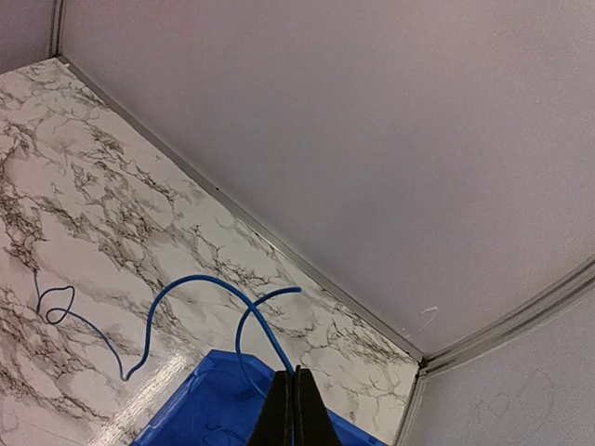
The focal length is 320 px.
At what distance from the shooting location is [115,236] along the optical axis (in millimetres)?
425

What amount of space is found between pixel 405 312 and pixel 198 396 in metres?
0.37

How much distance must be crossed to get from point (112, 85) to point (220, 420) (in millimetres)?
676

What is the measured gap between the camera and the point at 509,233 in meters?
0.37

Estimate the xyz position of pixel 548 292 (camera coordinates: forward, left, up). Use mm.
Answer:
(370, -394, -110)

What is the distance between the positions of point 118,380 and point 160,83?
1.638ft

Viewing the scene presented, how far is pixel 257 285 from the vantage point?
0.49 m

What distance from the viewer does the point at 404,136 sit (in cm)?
38.7

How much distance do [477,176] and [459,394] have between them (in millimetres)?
361

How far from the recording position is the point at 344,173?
1.498 ft

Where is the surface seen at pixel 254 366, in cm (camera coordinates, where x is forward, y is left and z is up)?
(29.3, 3.5, -14.4)

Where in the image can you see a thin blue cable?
[185, 279]

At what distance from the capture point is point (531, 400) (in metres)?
0.30

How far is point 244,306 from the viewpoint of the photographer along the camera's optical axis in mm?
456

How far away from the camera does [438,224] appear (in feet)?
1.39

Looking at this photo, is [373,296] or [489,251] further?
[373,296]

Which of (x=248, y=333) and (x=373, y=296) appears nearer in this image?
(x=248, y=333)

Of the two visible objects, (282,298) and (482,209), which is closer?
(482,209)
